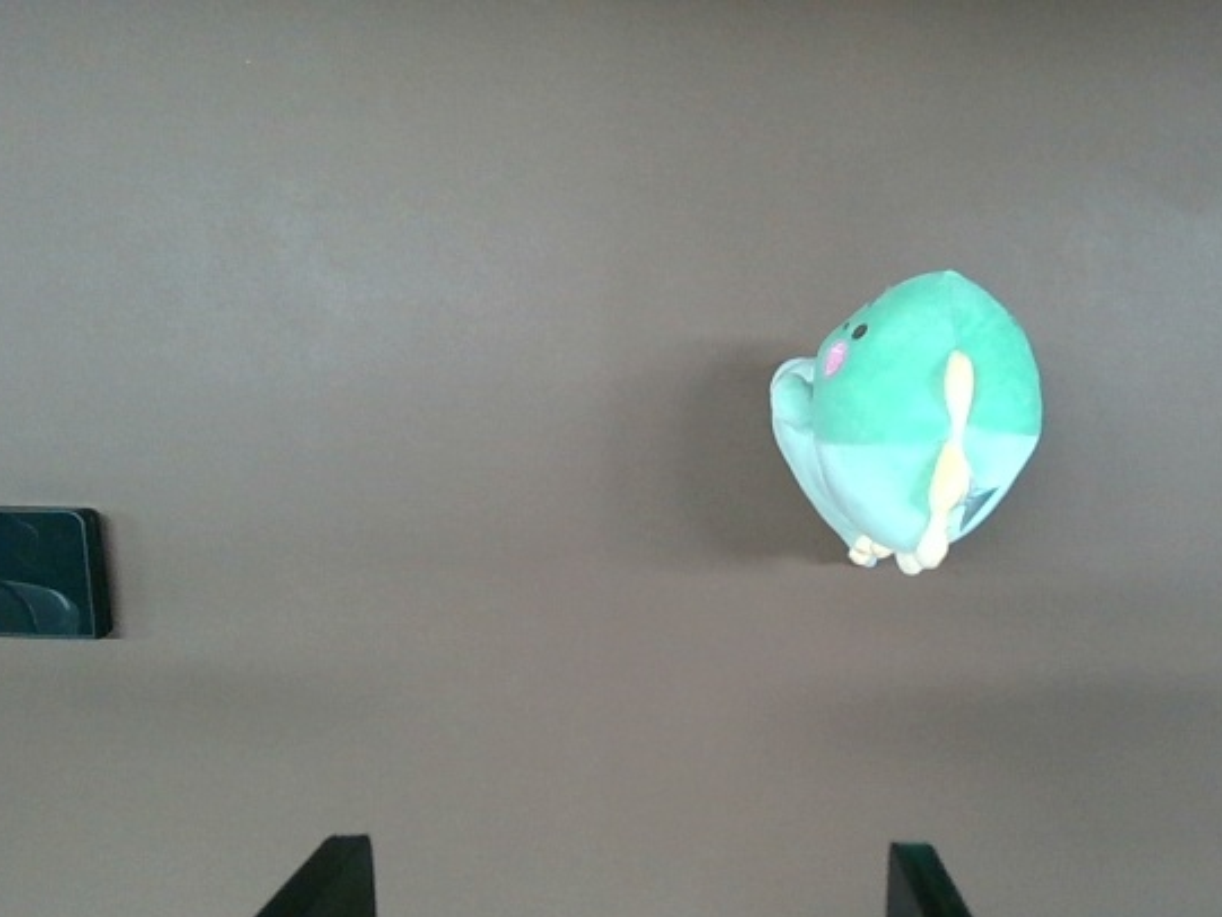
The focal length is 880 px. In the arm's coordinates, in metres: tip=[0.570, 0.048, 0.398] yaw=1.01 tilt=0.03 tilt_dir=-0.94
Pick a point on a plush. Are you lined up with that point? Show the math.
Plush: pixel (911, 425)
Where the gripper would land: (680, 549)
Error right in the image ≈ 0.103 m
Error up in the image ≈ 0.079 m
Image right, in the arm's axes = (cos(yaw), sin(yaw)) = (cos(1.01), sin(1.01)) = (0.532, 0.847)
Image up, in the arm's axes = (-sin(yaw), cos(yaw)) = (-0.847, 0.532)
Move = error right × image right + error up × image up = 0.103 × (0.532, 0.847) + 0.079 × (-0.847, 0.532) = (-0.012, 0.129) m
Target = tip + move = (0.570, 0.048) + (-0.012, 0.129) = (0.558, 0.177) m
Distance to move = √((-0.012)² + 0.129²) = 0.130 m
Lined up (within 0.02 m)? 0.130 ≥ 0.02, so no
